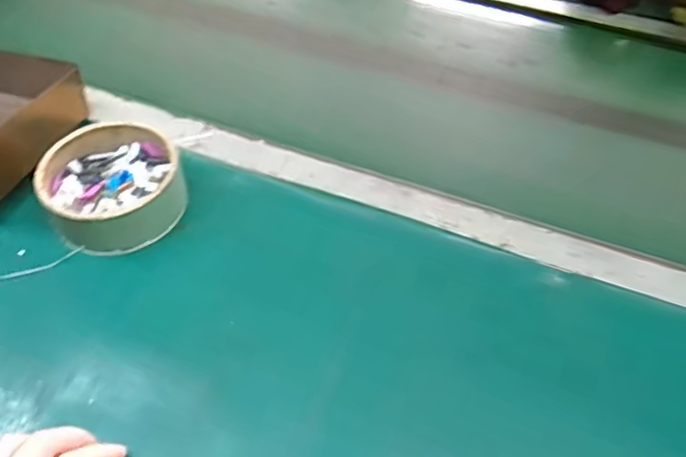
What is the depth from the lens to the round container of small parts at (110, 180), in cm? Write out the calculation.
Edges: (33, 190), (188, 190)
Real span parallel to the image plane: about 14.4 cm
Span in pixels = 188 - 33 = 155 px
Focal length: about 560 px
Distance = focal length * real span / span in pixels = 560 * 14.4 / 155 = 52.0 cm
